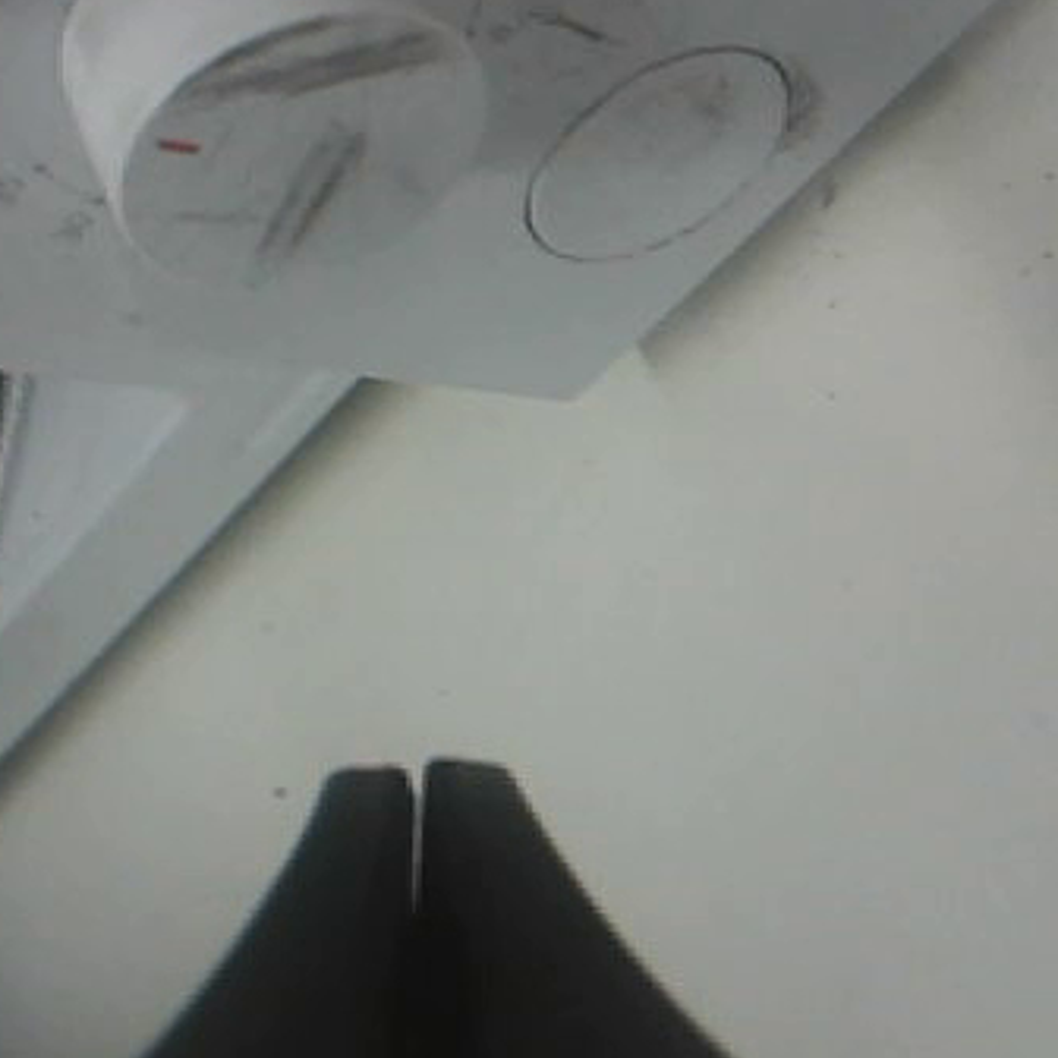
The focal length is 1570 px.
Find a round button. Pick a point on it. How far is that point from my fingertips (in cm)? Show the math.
Where the fingertips would meet: pixel (408, 882), depth ≈ 12.0 cm
Round button: pixel (691, 127), depth ≈ 18.9 cm
Forward = object depth - fingertip depth = 18.9 - 12.0 = 6.9 cm
Right of the fingertips ≈ 3.4 cm
Down from the fingertips ≈ -7.3 cm
Straight-line distance = √(forward² + right² + down²) = √(6.9² + 3.4² + (-7.3)²) = 10.6 cm
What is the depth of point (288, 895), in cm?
9.5
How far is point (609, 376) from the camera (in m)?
0.256
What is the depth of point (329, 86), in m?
0.138
